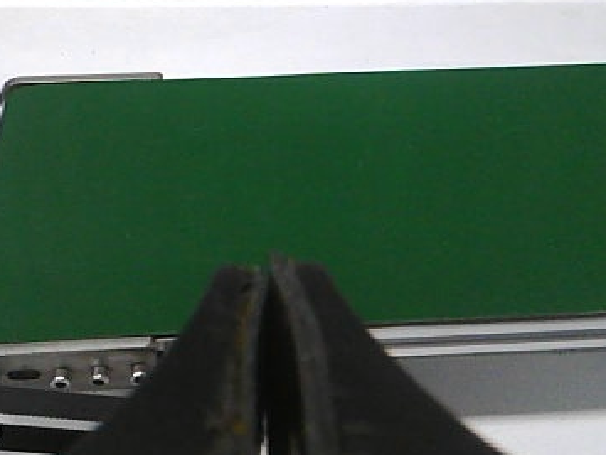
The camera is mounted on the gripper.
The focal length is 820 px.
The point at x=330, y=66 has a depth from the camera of 52.6 centimetres.
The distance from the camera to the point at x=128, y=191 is 35.7 centimetres.
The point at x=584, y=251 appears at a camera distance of 34.8 centimetres.
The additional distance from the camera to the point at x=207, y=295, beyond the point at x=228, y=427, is 3.0 centimetres.
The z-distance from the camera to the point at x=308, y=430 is 8.1 centimetres.
